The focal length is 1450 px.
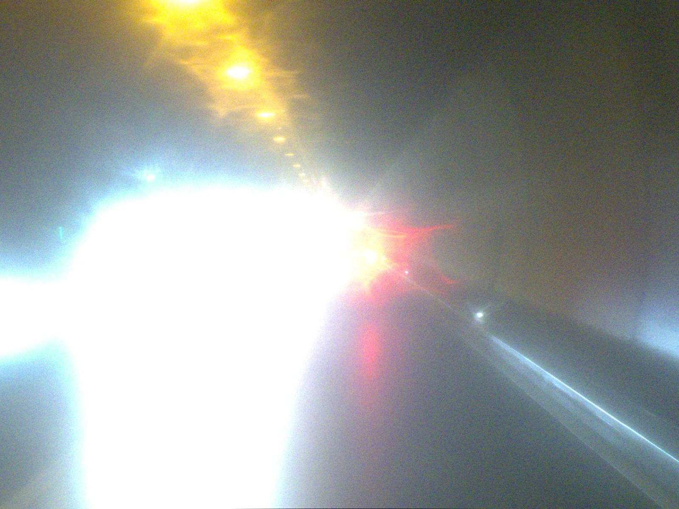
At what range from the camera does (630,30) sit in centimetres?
1716

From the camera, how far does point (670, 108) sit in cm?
1564

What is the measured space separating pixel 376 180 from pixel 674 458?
1751 cm

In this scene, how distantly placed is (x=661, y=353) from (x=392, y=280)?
11369 mm

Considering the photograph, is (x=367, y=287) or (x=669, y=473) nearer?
(x=669, y=473)

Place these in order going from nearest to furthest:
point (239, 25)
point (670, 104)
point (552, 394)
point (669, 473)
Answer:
point (669, 473), point (552, 394), point (670, 104), point (239, 25)

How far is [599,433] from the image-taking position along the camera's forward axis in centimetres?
1077

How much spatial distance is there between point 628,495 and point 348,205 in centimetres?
1807

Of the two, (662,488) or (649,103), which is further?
(649,103)

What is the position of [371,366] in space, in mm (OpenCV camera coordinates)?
(583, 2003, 26206)

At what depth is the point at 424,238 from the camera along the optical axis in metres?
26.2

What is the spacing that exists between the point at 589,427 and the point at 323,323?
51.3 ft

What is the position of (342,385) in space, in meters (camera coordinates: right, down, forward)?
(0.06, 2.35, 26.21)

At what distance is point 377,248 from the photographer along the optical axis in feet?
87.0

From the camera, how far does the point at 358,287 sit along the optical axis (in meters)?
26.4

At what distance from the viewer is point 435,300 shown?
26597mm

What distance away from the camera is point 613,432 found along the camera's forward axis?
10.5m

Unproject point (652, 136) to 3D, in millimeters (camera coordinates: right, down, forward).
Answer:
(3674, -1375, 17059)

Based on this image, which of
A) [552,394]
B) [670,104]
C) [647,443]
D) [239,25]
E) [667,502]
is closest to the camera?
[667,502]

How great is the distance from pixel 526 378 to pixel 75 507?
7.60m

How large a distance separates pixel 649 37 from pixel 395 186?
11.0 meters

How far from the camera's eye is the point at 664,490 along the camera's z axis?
27.5 ft

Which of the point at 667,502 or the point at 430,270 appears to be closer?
the point at 667,502
